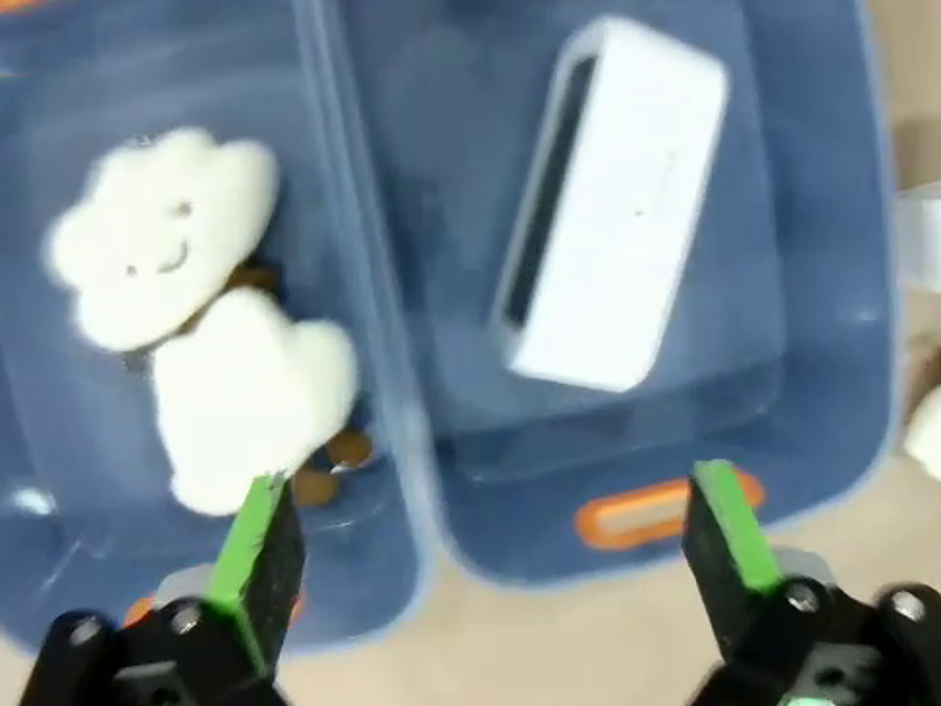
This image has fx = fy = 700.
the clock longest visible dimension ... 0.13 m
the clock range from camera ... 0.24 m
